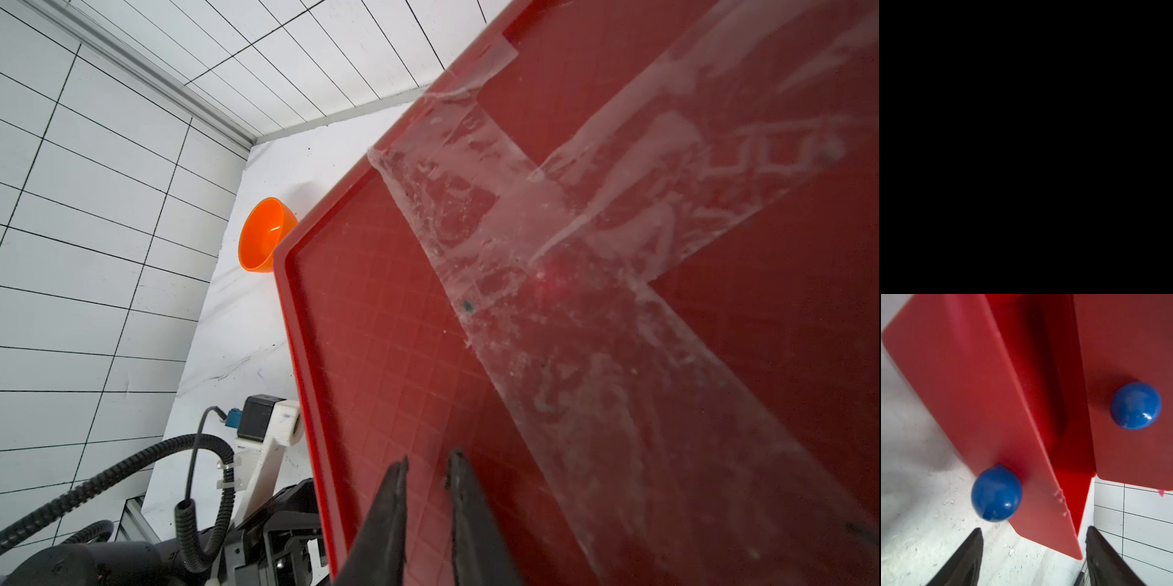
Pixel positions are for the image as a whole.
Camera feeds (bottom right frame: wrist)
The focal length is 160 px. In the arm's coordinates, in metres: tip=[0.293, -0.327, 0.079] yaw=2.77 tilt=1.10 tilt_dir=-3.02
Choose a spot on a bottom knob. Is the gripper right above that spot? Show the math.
Bottom knob: pixel (996, 493)
Going straight down, the gripper lands at: (958, 509)
Offset right in the picture ≈ -0.012 m, ignoring height (the point only appears right of the landing spot because of the viewpoint)
Offset up in the picture ≈ 0.023 m
Picture right, in the arm's axes = (cos(yaw), sin(yaw)) = (cos(2.77), sin(2.77)) = (-0.932, 0.363)
Picture up, in the arm's axes = (-sin(yaw), cos(yaw)) = (-0.363, -0.932)
Move = offset right * picture right + offset up * picture up = -0.012 * (-0.932, 0.363) + 0.023 * (-0.363, -0.932) = (0.003, -0.026) m
New position = tip + move = (0.293, -0.327) + (0.003, -0.026) = (0.296, -0.353) m
Length of the move = sqrt(0.003^2 + (-0.026)^2) = 0.026 m
Lined up (within 0.02 m)? 0.026 >= 0.02, so no
